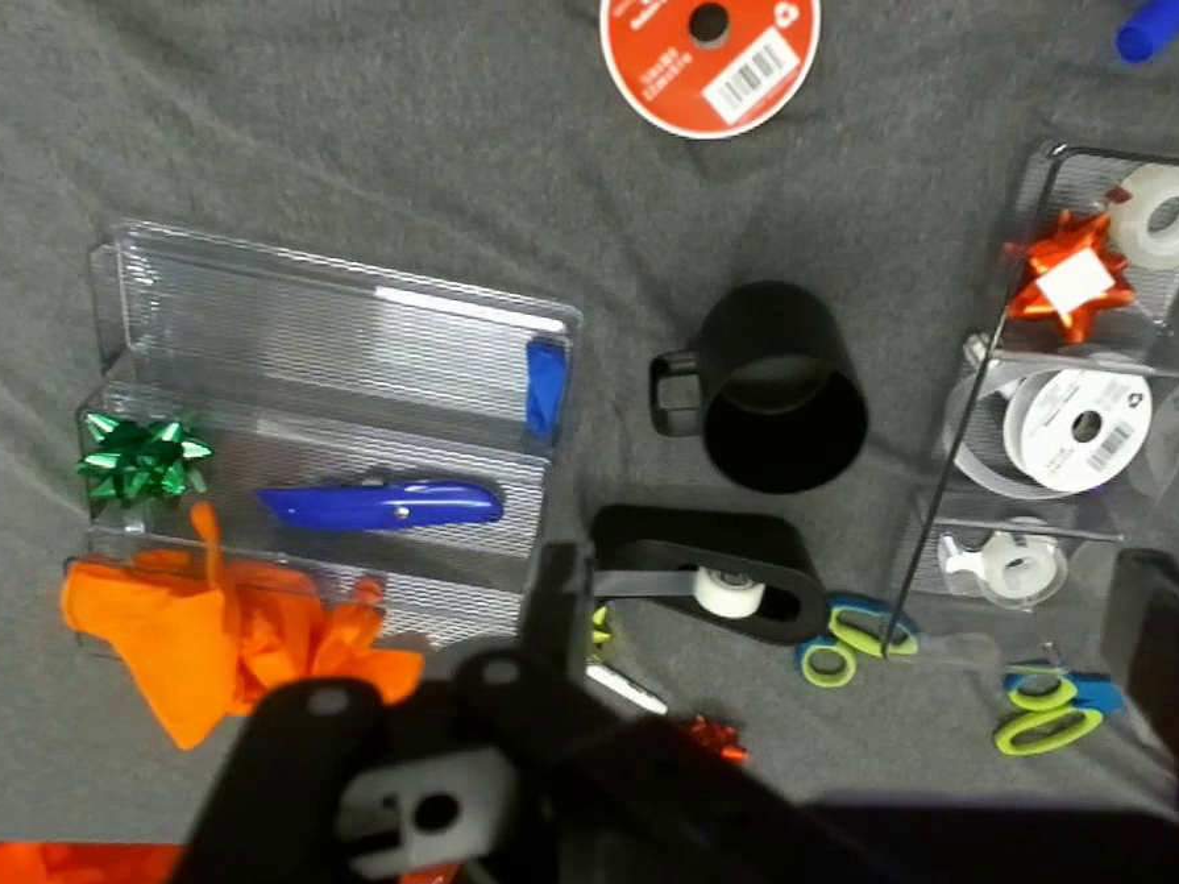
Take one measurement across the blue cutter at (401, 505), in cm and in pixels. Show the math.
True span ≈ 13.0 cm
Opposite edges: (273, 513), (500, 499)
Apparent span = sqrt((500 - 273)^2 + (513 - 499)^2) = 227 px
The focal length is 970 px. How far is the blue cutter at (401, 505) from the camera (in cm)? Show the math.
Depth = focal length * true span / apparent span = 970 * 13.0 / 227 = 55.6 cm
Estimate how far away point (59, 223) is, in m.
0.519
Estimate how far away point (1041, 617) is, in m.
0.676
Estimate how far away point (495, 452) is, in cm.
57.3
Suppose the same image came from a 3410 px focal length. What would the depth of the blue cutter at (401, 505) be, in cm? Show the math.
Depth = focal length * true span / apparent span = 3410 * 13.0 / 227 = 195.3 cm
